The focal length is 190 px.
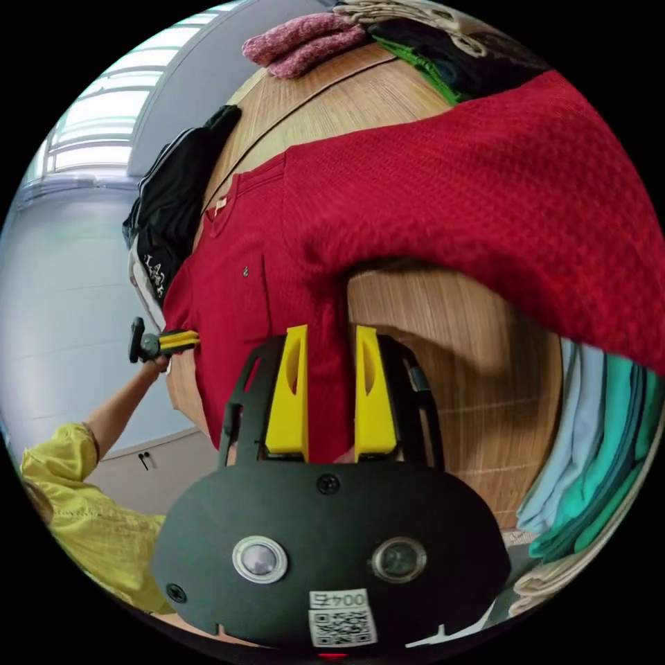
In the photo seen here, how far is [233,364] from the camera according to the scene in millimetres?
344

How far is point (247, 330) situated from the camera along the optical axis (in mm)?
295

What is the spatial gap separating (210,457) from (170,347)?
1916mm

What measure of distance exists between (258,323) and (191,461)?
2.10m

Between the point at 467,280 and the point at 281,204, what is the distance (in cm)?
23.8

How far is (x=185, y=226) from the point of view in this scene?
1.430 feet

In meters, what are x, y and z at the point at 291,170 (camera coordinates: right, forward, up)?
(-0.058, 0.202, 0.229)

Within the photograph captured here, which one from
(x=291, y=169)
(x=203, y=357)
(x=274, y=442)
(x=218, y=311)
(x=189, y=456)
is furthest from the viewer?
(x=189, y=456)

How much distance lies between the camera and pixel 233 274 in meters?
0.31

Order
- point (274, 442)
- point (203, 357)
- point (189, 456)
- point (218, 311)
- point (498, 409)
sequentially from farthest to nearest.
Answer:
1. point (189, 456)
2. point (203, 357)
3. point (218, 311)
4. point (498, 409)
5. point (274, 442)

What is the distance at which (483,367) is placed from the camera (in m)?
0.13

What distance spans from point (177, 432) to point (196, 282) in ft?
5.90

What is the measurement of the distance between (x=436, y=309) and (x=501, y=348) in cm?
6.4

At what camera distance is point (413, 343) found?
0.527 feet

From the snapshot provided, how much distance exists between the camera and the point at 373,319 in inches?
7.14

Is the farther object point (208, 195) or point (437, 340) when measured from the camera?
point (208, 195)

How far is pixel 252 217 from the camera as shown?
26.1 cm

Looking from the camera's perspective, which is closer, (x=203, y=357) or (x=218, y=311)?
(x=218, y=311)

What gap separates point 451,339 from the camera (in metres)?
0.14

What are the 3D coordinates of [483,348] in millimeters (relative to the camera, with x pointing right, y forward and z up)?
(120, 127, -9)

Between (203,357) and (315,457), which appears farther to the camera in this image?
(203,357)

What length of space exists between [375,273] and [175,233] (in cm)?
66.2

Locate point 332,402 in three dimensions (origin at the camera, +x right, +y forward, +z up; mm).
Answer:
(-1, 206, -71)
